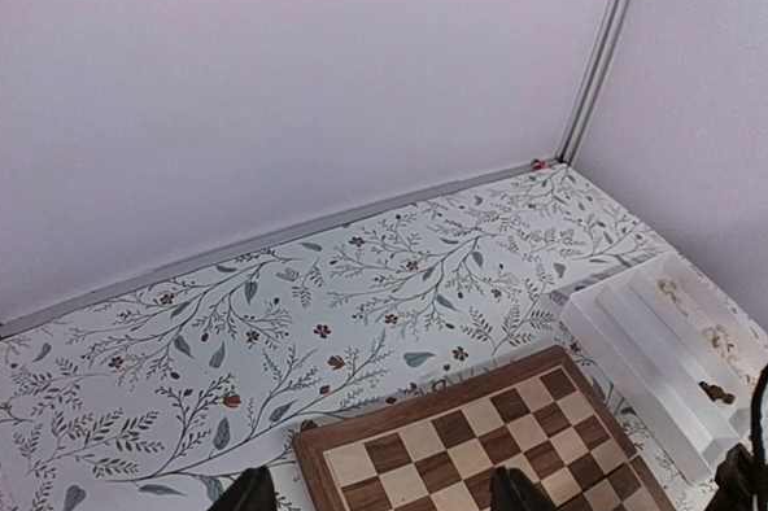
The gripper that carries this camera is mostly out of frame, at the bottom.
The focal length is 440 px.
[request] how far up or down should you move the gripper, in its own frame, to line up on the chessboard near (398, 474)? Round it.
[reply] 8 inches down
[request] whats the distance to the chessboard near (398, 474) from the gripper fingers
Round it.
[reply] roughly 10 inches
